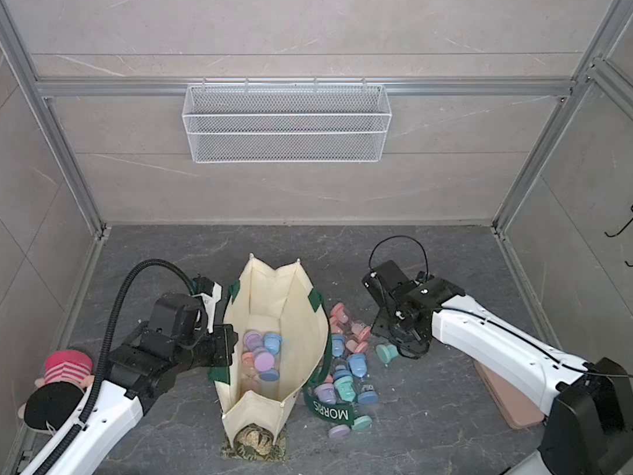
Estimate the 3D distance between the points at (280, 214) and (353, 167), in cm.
26.8
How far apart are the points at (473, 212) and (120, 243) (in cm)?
104.0
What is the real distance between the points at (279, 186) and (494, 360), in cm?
79.7
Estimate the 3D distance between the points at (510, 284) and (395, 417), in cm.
51.6
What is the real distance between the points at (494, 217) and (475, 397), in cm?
59.7
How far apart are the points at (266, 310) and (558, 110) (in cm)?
81.9
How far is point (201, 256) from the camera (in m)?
1.159
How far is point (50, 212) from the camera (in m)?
1.023
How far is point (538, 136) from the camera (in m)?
1.056
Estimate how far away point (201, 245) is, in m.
1.180
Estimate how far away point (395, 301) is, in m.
0.670
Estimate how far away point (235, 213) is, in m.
1.268
